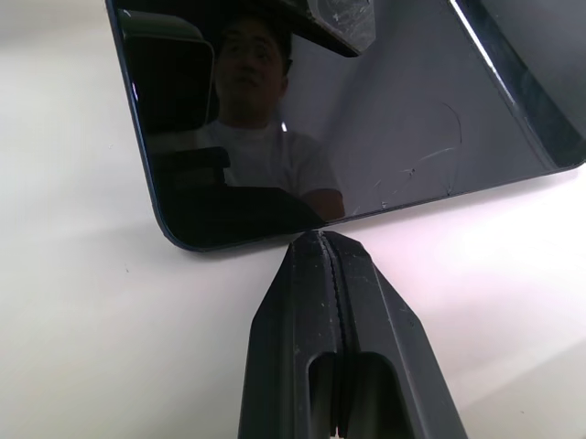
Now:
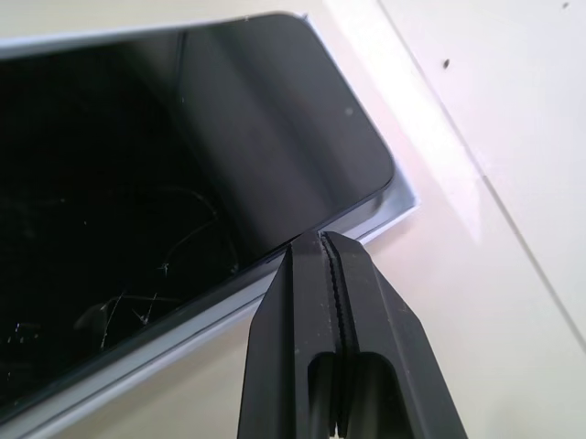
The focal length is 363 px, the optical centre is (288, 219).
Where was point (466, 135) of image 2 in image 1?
out of view
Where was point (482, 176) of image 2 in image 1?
out of view
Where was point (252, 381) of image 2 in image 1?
on the gripper
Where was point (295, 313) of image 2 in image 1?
on the gripper
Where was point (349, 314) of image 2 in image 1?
on the gripper
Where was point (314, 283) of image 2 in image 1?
on the gripper
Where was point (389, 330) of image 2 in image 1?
on the gripper
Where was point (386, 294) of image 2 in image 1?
on the gripper
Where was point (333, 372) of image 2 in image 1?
on the gripper
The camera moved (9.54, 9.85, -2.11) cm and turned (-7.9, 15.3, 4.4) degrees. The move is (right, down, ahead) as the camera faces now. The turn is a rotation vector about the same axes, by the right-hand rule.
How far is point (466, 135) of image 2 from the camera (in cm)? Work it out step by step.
Same point in image 1: out of view, so can't triangulate
Estimated depth ≈ 16.8 cm
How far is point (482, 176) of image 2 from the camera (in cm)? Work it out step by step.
Same point in image 1: out of view, so can't triangulate
Estimated depth ≈ 16.4 cm
